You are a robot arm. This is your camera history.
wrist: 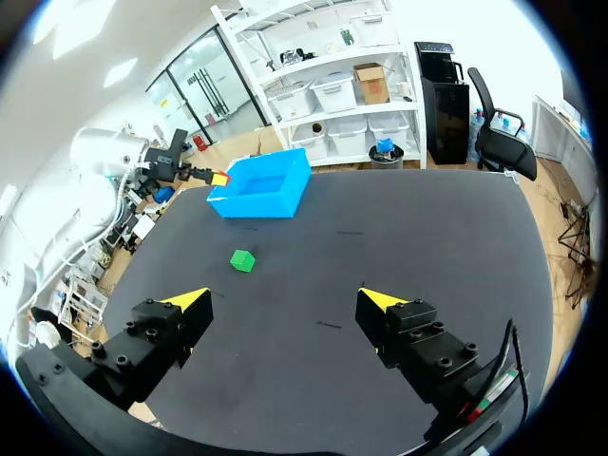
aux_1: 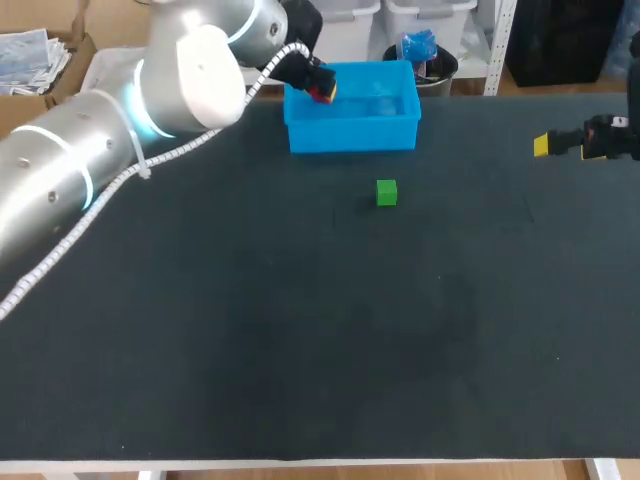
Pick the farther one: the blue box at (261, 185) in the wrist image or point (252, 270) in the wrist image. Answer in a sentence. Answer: Measured from the camera, the farther of the blue box at (261, 185) in the wrist image and point (252, 270) in the wrist image is the blue box at (261, 185) in the wrist image.
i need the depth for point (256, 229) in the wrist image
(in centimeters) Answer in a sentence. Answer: From the lens, point (256, 229) in the wrist image is about 43.7 cm away.
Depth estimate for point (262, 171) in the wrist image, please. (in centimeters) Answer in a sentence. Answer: The depth at point (262, 171) in the wrist image is 55.4 cm.
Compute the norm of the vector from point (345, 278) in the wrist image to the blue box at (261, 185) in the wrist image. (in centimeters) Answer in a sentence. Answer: The distance of point (345, 278) in the wrist image from the blue box at (261, 185) in the wrist image is about 36.4 cm.
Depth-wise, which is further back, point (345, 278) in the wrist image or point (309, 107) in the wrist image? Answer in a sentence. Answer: Of point (345, 278) in the wrist image and point (309, 107) in the wrist image, the more remote from the camera is point (309, 107) in the wrist image.
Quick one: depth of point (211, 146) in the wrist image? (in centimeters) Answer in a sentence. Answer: Along the camera's viewing axis, point (211, 146) in the wrist image is 383.5 cm out.
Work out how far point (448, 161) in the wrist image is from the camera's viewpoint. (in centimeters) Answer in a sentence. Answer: The image puts point (448, 161) in the wrist image at a depth of 122.9 cm.
